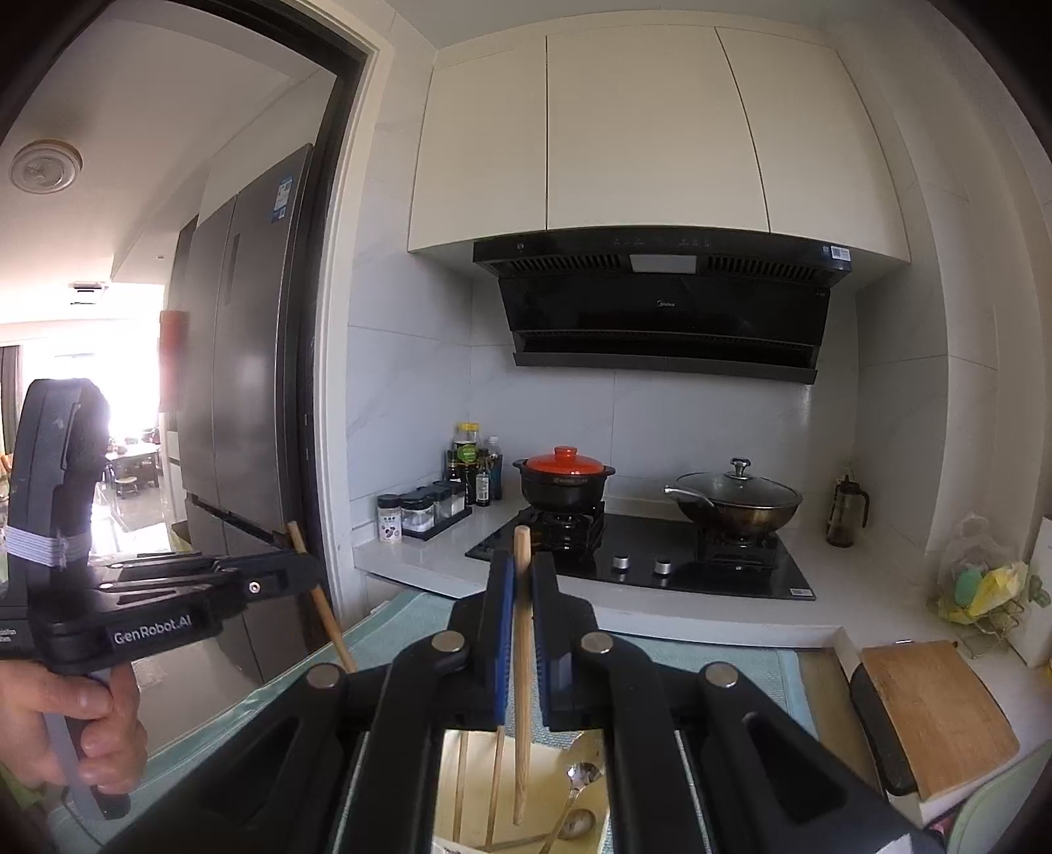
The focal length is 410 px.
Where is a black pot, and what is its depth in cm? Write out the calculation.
Pixel: (557, 493)
Endpoints: (521, 484), (603, 491)
Size in pixels = sqrt((603 - 521)^2 + (491 - 484)^2) = 82 px
True size: about 19.8 cm
Distance = focal length * true size / size in pixels = 410 * 19.8 / 82 = 99.0 cm
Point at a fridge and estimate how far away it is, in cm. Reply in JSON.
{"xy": [239, 454], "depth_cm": 94.3}
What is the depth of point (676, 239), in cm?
72.2
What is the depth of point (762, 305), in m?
0.83
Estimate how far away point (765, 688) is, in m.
0.46
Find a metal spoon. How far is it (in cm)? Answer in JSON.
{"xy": [582, 775], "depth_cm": 25.9}
